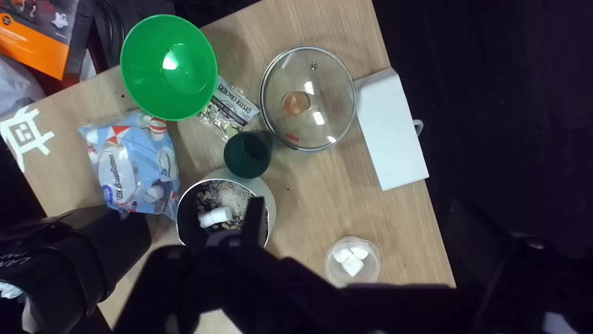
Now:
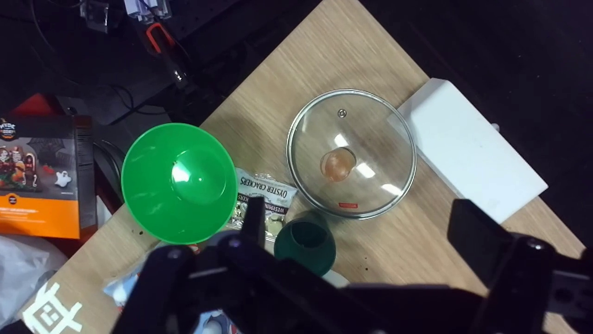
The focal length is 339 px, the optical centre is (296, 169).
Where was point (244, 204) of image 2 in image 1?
[215, 106]
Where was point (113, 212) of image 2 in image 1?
[100, 69]
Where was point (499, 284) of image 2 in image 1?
on the gripper
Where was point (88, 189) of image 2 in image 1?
[80, 40]
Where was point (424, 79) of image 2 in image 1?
[386, 65]
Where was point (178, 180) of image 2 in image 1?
[167, 66]
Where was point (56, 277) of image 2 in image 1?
[38, 105]
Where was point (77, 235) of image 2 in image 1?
[60, 77]
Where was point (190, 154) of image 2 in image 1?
[185, 48]
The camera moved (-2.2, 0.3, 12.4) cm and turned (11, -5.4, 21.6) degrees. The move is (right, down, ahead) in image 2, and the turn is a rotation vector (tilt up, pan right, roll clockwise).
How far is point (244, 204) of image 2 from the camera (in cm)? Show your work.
Same point in image 1: (215, 106)
Lens distortion: small
Corrected for the turn = (215, 106) rotated by (-11, 5.4, -21.6) degrees = (243, 198)
Disparity in y = 198 - 204 = -6 px, too small to triangulate
Estimated depth ≈ 48.3 cm
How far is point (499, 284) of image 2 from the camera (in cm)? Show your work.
Same point in image 1: it moves with the camera, so can't triangulate
Estimated depth ≈ 8.8 cm
